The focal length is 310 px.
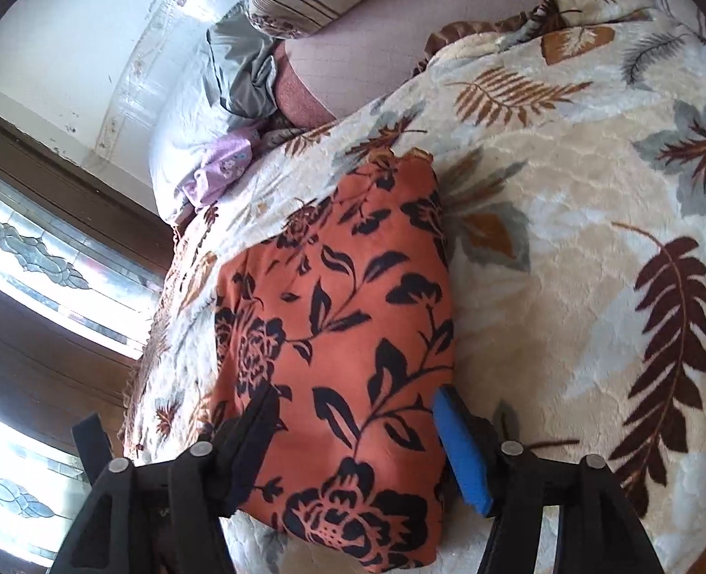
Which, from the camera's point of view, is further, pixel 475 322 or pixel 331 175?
pixel 331 175

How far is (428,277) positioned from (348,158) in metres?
0.289

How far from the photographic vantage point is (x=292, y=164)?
511 millimetres

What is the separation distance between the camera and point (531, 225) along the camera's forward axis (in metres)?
0.183

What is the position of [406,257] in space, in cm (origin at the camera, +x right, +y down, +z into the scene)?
(3.1, -1.7, 17.7)

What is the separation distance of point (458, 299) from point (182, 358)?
0.453m

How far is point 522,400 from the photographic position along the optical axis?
137 millimetres

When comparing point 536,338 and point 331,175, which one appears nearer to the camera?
point 536,338

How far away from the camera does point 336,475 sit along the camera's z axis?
4.99 inches

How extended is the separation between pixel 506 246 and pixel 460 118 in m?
0.185

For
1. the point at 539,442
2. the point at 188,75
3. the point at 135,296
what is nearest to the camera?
the point at 539,442

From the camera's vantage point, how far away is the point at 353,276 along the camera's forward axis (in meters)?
0.194

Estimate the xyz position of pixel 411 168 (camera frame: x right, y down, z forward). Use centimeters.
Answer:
(4.5, -9.1, 21.9)

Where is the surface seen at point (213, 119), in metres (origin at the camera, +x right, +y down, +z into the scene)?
(-0.307, -0.377, 0.553)

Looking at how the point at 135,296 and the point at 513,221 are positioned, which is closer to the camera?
the point at 513,221

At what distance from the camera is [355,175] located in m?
0.244

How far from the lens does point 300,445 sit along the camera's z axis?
0.498ft

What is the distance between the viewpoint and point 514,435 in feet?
0.425

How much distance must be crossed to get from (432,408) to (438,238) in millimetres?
108

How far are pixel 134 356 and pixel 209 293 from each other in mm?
727

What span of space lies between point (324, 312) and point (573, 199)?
19.3 centimetres

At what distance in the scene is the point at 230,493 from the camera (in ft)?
0.198

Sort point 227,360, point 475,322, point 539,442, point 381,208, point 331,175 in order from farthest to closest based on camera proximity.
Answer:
point 331,175 > point 227,360 > point 381,208 > point 475,322 > point 539,442
